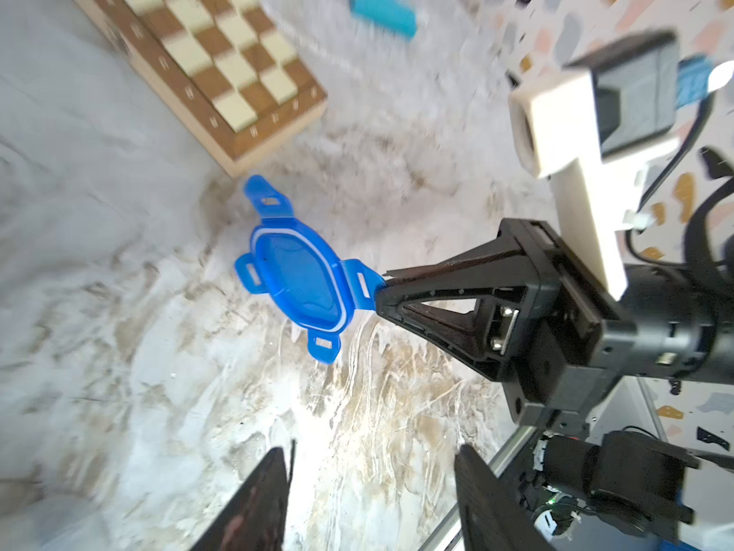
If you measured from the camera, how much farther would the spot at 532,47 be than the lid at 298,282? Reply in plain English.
It's 0.312 meters deeper.
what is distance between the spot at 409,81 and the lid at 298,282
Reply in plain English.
That's roughly 0.329 meters.
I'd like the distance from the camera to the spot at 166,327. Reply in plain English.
The spot at 166,327 sits about 0.242 meters away.
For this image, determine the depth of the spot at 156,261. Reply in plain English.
It's roughly 0.247 meters from the lens.
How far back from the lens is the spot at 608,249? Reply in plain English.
Its depth is about 0.119 meters.
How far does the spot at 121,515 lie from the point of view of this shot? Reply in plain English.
The depth is 0.211 meters.
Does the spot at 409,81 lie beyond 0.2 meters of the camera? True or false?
true
